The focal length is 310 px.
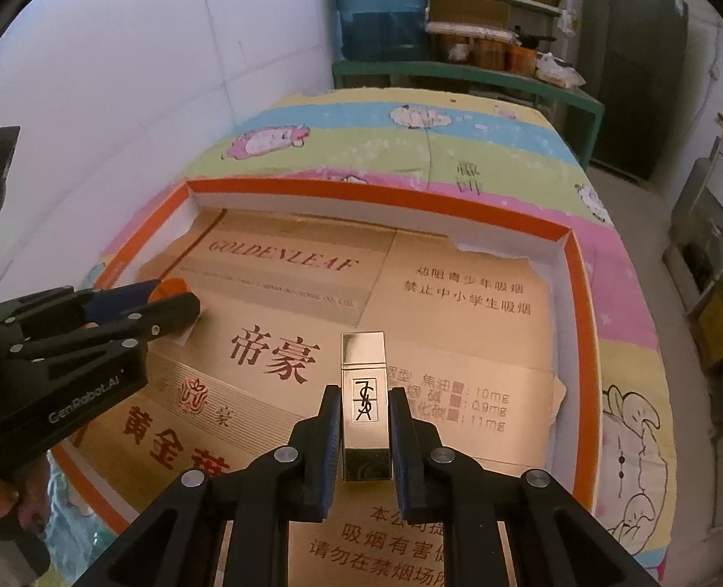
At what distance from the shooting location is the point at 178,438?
0.123m

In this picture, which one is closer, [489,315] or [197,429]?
[197,429]

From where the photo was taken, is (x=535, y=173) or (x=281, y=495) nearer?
(x=281, y=495)

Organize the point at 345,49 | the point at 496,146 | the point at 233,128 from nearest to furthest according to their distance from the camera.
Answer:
the point at 496,146, the point at 233,128, the point at 345,49

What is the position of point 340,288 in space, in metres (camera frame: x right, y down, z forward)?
(-0.012, -0.003, 0.174)

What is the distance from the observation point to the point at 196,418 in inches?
5.09

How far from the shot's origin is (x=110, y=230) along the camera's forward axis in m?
0.255

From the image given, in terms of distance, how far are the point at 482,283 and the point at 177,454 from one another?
0.625 ft

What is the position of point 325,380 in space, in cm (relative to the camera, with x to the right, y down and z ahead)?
(-1.7, 4.0, 13.8)

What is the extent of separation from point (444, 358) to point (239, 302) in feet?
0.385

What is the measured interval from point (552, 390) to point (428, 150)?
0.258 m

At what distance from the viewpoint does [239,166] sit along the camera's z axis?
30.6 cm

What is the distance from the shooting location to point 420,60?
27.58 inches

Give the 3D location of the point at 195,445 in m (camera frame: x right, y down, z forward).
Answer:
(-0.081, 0.072, 0.121)

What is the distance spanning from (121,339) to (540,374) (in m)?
0.187

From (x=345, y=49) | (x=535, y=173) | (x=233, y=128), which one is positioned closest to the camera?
(x=535, y=173)

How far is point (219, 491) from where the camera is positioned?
0.060 metres

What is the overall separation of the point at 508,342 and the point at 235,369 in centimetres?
14.0

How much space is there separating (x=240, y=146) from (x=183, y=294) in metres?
0.285

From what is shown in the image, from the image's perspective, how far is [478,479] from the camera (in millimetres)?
61

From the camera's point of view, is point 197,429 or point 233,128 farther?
point 233,128

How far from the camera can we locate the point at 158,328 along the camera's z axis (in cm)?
12.6

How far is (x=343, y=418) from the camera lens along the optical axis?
0.107 metres
